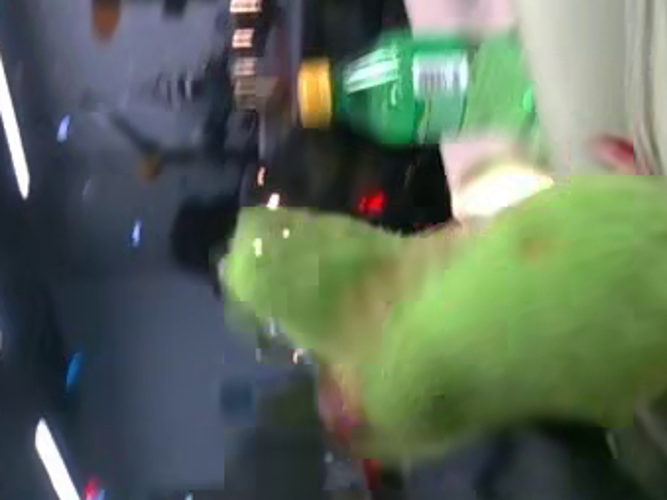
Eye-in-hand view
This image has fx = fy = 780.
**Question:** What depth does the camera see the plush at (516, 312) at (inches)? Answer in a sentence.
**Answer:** The plush at (516, 312) is at a depth of 3.2 in.

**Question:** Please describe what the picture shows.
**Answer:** The picture is a blurred, sideways view of a large, fuzzy light green object resembling a plush toy, with a green bottle with a yellow-orange cap near it and a dim indoor space with bright lights in the background.

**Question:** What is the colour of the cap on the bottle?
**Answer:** The cap on the bottle is yellow-orange.

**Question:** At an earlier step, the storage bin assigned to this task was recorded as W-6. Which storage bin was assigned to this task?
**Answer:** Bin W-6

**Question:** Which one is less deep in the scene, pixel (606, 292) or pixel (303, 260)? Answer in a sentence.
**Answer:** Looking at pixel (606, 292) and pixel (303, 260), what sits nearer the lens is pixel (606, 292).

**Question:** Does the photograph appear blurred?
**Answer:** Yes, the photograph appears blurred.

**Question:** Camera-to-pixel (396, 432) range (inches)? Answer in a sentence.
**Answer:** The distance between the lens and pixel (396, 432) is 3.2 in.

